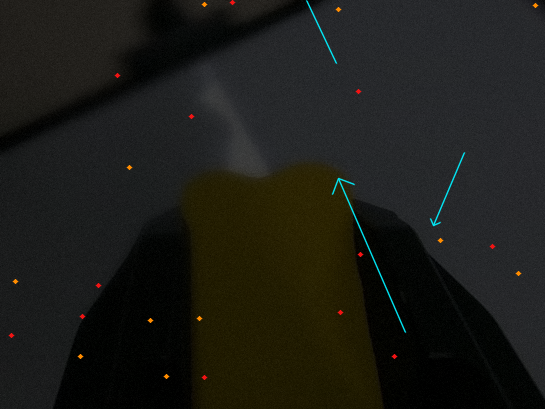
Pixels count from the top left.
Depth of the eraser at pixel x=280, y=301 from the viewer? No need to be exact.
Roughly 80mm
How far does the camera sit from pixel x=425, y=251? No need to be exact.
Roughly 81mm
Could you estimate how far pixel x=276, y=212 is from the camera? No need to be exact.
Roughly 89mm
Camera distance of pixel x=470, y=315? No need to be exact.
Roughly 70mm
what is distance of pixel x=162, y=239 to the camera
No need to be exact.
Roughly 81mm
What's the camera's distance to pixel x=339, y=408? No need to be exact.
Roughly 73mm
